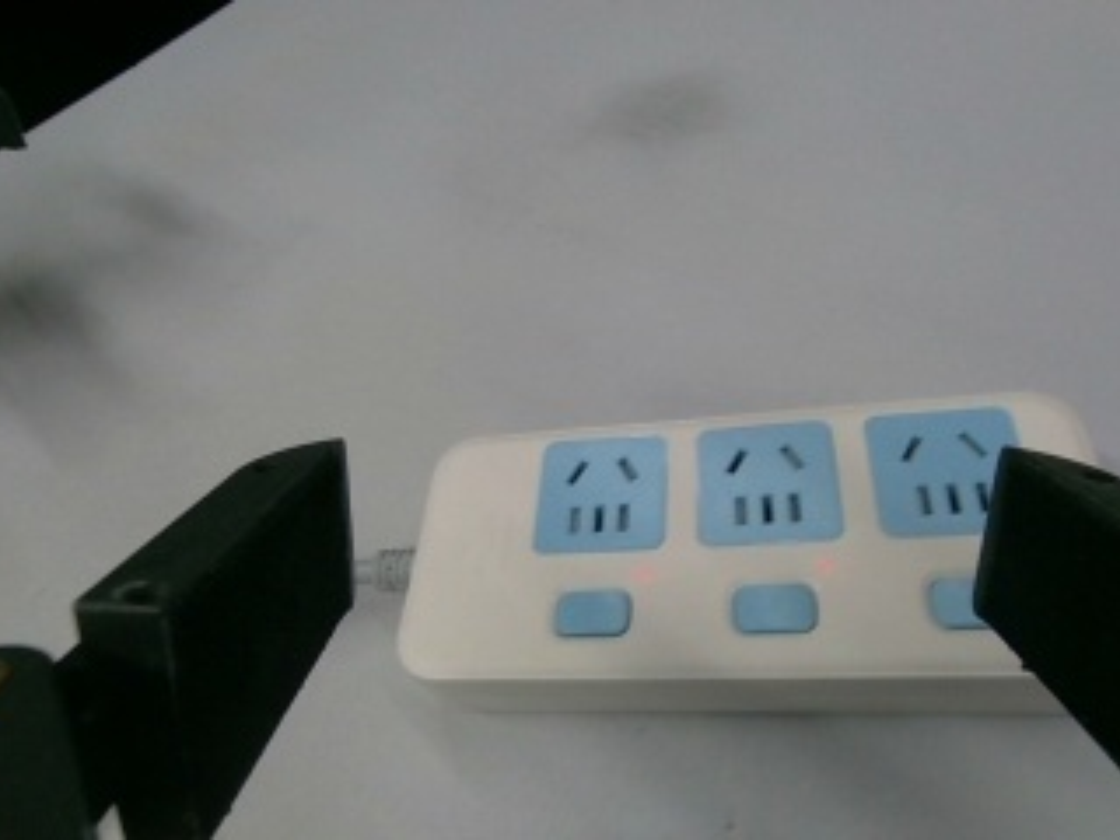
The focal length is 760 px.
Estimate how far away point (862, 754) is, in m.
0.174
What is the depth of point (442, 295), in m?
0.305
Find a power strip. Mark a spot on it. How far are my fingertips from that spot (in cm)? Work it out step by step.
Where the fingertips would meet: at (647, 464), depth ~ 11.2 cm
Power strip: at (694, 565), depth ~ 18.0 cm
Forward = object depth - fingertip depth = 18.0 - 11.2 = 6.8 cm
Right of the fingertips ~ 1.7 cm
Down from the fingertips ~ 2.8 cm
Total distance = sqrt(forward**2 + right**2 + down**2) = sqrt(6.8**2 + 1.7**2 + 2.8**2) = 7.5 cm
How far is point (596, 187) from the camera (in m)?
0.319
